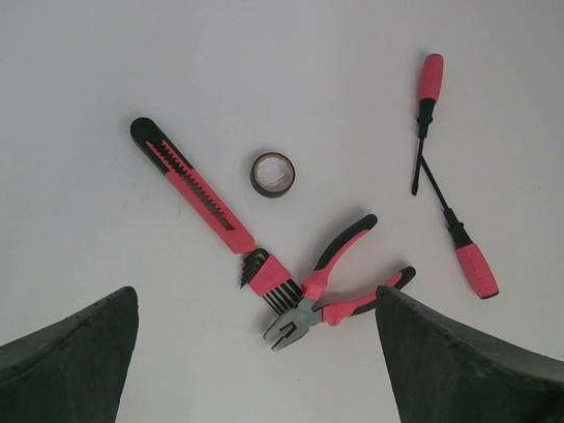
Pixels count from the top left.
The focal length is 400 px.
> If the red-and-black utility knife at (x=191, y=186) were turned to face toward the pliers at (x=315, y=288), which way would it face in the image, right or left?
right
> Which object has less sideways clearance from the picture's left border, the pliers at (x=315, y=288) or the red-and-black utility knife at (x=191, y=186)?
the red-and-black utility knife
